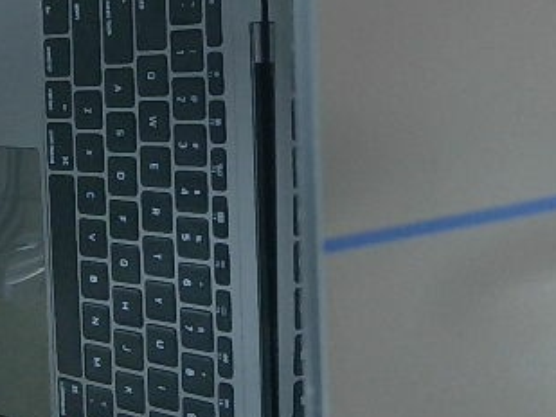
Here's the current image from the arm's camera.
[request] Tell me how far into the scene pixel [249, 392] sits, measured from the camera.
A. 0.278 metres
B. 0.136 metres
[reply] A. 0.278 metres
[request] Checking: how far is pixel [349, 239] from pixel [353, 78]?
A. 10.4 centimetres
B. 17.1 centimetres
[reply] A. 10.4 centimetres
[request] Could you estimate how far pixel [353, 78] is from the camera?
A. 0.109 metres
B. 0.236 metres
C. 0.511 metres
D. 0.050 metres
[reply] C. 0.511 metres
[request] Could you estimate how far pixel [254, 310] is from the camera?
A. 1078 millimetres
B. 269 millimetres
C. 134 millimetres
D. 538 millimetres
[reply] B. 269 millimetres
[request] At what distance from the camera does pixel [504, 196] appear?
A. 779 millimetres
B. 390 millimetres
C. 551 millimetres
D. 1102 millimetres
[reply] C. 551 millimetres
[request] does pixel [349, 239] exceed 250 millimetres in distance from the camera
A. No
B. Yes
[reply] B. Yes
